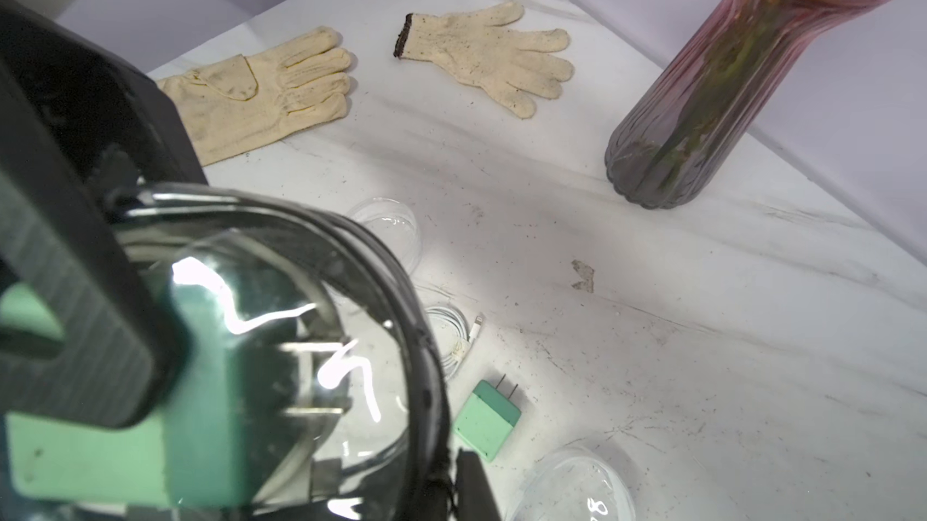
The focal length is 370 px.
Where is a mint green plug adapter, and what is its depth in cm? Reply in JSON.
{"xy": [489, 416], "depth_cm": 29.3}
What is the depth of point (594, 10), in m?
0.514
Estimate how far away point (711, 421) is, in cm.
31.8
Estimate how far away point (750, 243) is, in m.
0.379
